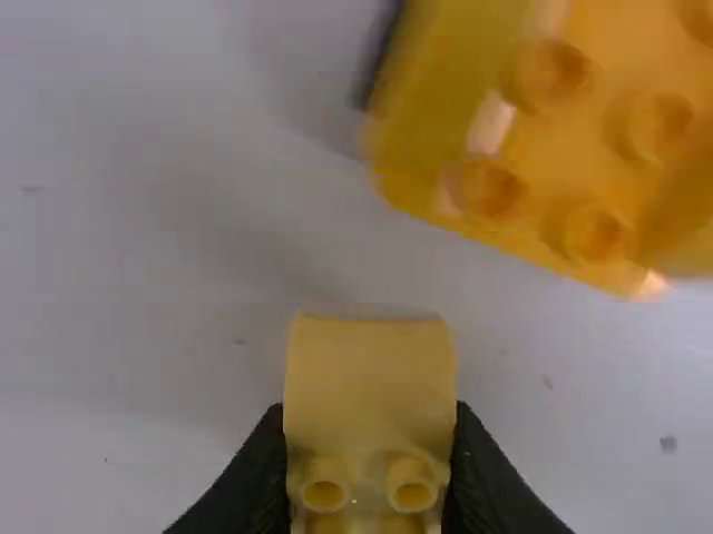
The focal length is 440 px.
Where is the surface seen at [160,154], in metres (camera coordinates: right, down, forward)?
(-0.037, -0.021, 0.078)

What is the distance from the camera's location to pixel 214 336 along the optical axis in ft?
0.304

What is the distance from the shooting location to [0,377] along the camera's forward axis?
0.096 m

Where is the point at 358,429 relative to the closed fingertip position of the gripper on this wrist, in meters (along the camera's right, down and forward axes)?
(-0.002, -0.006, -0.017)

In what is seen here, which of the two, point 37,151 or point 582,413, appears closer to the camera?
point 37,151

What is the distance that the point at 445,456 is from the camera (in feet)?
0.259

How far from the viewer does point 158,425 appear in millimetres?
102

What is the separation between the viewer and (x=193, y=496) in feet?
0.363

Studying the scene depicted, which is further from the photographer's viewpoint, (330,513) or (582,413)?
(582,413)

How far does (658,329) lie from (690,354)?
0.035ft

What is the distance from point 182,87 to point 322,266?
40 mm

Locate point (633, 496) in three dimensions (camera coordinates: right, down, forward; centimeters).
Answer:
(7.0, 5.9, 11.3)

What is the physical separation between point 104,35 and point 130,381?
2.73 inches

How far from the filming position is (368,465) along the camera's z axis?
0.256ft

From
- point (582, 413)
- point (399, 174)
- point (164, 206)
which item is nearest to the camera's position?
point (399, 174)

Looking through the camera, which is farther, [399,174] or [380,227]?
[380,227]

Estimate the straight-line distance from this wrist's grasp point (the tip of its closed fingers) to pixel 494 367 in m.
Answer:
0.031

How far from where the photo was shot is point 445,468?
0.079 meters

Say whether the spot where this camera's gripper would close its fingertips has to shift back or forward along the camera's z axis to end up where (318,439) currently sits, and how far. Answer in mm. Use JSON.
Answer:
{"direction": "back", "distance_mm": 17}

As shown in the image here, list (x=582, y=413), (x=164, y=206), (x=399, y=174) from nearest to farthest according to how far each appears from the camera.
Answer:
(x=399, y=174)
(x=164, y=206)
(x=582, y=413)

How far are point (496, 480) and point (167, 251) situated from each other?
71 millimetres

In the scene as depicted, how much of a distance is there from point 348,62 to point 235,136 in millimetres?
23

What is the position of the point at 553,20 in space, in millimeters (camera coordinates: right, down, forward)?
(23, -31, 52)

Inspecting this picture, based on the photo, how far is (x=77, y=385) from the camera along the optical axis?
97mm

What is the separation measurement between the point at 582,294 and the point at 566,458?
0.046m

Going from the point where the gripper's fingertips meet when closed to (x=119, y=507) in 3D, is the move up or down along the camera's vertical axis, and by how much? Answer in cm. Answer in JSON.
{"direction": "down", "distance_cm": 2.7}

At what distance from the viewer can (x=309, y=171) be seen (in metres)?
0.079
